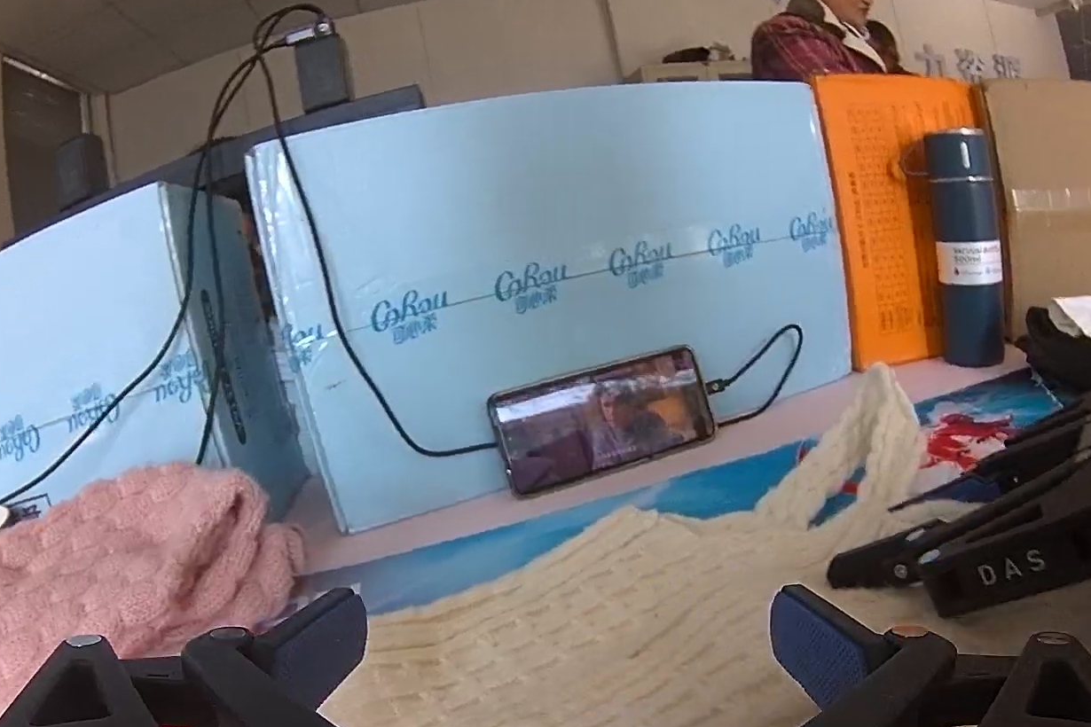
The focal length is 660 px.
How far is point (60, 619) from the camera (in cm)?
24.0
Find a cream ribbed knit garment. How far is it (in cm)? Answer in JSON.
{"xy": [620, 652], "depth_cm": 24.7}
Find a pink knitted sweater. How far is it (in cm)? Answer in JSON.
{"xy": [157, 557], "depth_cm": 27.9}
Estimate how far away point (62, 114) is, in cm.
268.3
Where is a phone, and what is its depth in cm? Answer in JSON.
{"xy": [570, 428], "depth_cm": 47.2}
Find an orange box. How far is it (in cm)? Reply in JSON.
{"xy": [876, 121], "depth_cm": 53.8}
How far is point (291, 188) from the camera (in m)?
0.388
